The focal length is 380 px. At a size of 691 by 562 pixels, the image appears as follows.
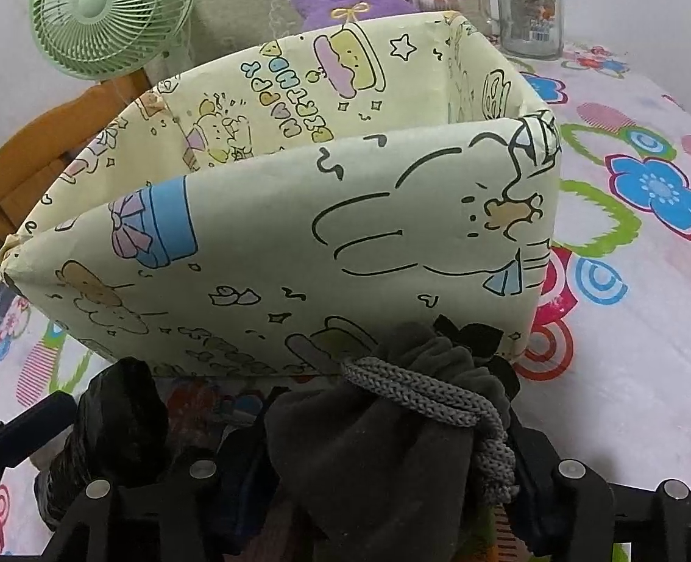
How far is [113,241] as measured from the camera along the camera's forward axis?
8.6 centimetres

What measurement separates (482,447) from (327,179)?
63mm

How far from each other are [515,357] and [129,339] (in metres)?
0.15

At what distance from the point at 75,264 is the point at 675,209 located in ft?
0.93

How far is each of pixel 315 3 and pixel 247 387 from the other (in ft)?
1.37

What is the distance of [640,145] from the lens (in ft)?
0.65

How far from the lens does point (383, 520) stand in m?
0.06

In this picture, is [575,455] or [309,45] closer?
[575,455]

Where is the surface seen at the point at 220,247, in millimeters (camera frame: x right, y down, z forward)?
(-30, -8, 86)

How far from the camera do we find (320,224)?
0.08m

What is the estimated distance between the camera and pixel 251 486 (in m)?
0.07

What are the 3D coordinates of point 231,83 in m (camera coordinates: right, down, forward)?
(-0.070, -0.116, 0.193)

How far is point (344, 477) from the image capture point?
0.219 feet

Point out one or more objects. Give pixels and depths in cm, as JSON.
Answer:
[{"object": "black roll", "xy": [108, 431], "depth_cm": 9.9}, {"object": "dark grey drawstring pouch", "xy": [389, 461], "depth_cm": 6.8}]

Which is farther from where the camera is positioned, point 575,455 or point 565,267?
point 565,267

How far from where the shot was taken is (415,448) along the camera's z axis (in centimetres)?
6.7

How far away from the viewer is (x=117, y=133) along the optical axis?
0.17 meters

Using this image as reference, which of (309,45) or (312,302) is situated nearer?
(312,302)
